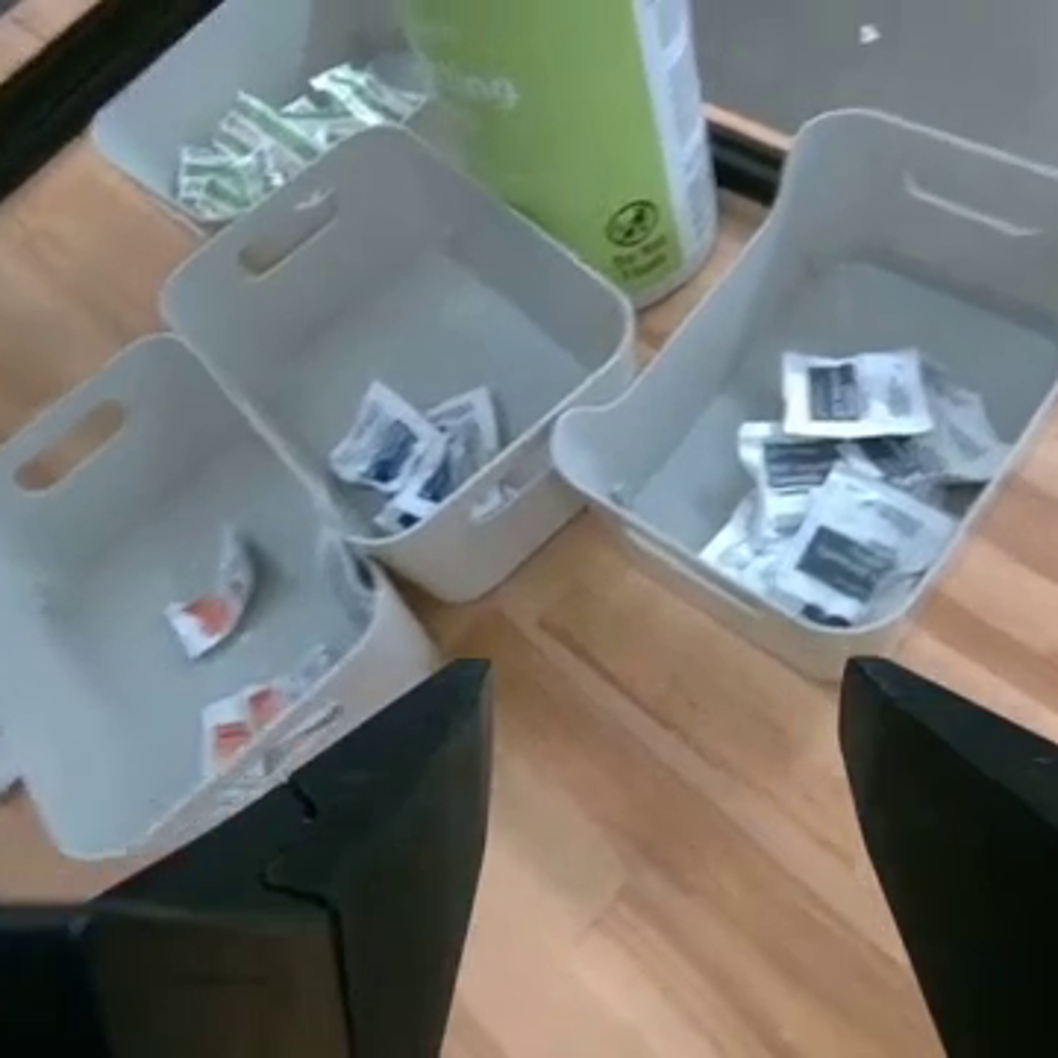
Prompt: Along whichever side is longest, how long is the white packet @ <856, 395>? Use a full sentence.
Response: At full length, the white packet @ <856, 395> measures close to 5.6 cm.

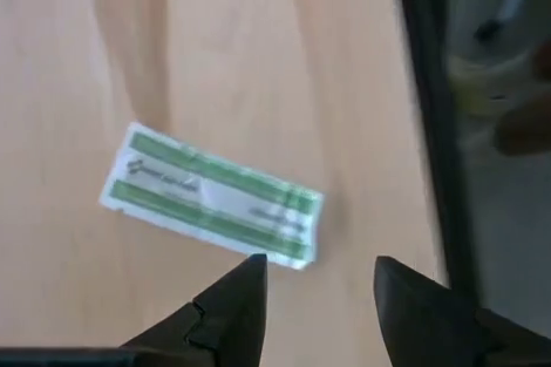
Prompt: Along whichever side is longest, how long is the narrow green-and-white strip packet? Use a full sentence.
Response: At full length, the narrow green-and-white strip packet measures close to 8.9 cm.

